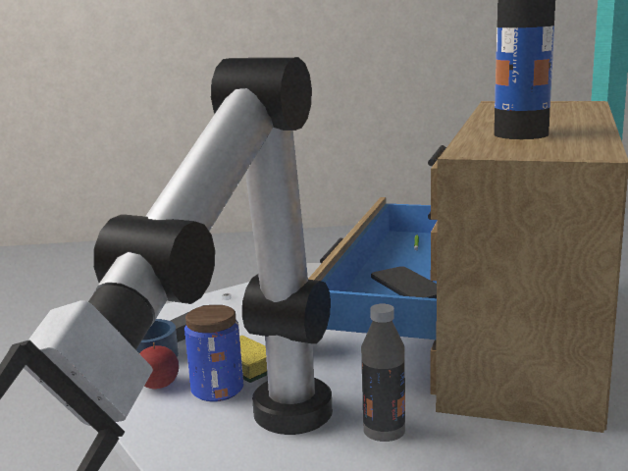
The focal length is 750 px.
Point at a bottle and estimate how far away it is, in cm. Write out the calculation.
Location: (383, 377)
Opposite edges: (383, 304), (383, 441)
Apparent size = 441 - 304 = 137 px
Real size ~ 18.3 cm
Distance = focal length * real size / apparent size = 750 * 18.3 / 137 = 100.2 cm
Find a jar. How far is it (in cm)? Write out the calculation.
Location: (214, 352)
Opposite edges: (210, 305), (217, 400)
Apparent size = sqrt((217 - 210)**2 + (400 - 305)**2) = 95 px
Real size ~ 13.9 cm
Distance = focal length * real size / apparent size = 750 * 13.9 / 95 = 109.7 cm
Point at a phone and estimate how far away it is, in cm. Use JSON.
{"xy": [405, 283], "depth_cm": 122.3}
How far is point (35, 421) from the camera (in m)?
2.38
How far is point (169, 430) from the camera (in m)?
1.04
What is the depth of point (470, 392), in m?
1.03
